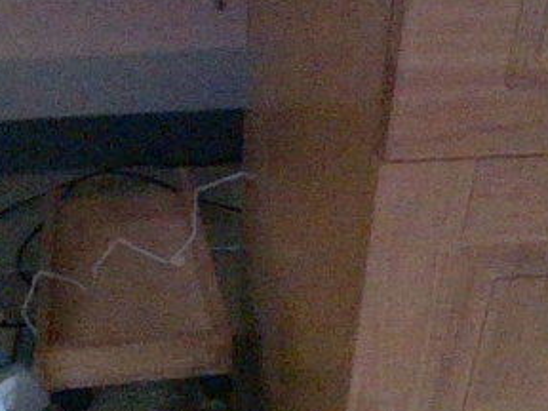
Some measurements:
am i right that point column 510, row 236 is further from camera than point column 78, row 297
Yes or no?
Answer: no
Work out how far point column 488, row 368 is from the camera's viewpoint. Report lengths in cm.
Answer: Approximately 54.7 cm.
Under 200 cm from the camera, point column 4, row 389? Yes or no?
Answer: yes
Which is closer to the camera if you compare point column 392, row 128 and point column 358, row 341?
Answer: It looks like point column 392, row 128 is nearer.
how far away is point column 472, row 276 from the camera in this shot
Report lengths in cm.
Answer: Estimated at 49.9 cm.
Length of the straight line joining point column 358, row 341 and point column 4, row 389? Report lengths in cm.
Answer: approx 79.6 cm
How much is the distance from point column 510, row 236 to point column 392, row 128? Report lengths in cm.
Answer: Approximately 11.7 cm.
